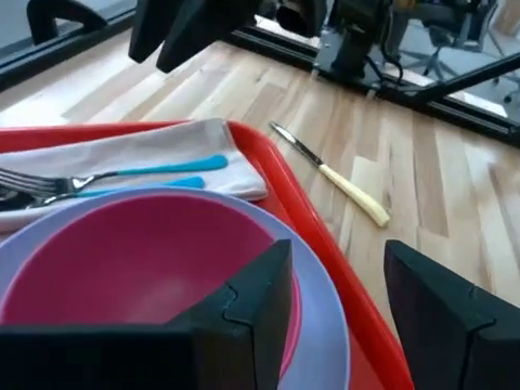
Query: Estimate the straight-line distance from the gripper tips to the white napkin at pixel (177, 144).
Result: 333 millimetres.
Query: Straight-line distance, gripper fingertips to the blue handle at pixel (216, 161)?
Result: 314 millimetres.
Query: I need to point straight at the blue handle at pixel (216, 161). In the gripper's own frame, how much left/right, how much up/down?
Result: Left 118 millimetres, then down 41 millimetres.
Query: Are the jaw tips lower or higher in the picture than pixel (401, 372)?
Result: Higher.
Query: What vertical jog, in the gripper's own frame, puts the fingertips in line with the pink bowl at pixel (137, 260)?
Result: Down 66 millimetres.
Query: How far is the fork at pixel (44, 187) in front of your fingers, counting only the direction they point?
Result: 191 millimetres.
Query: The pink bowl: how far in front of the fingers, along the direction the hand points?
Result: 114 millimetres.
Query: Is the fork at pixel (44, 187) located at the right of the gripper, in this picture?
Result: No.
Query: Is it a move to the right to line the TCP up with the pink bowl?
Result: No.
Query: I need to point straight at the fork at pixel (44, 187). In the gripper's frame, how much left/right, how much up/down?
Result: Left 243 millimetres, then down 39 millimetres.
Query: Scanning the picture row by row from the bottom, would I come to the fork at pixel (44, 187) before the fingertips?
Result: No.
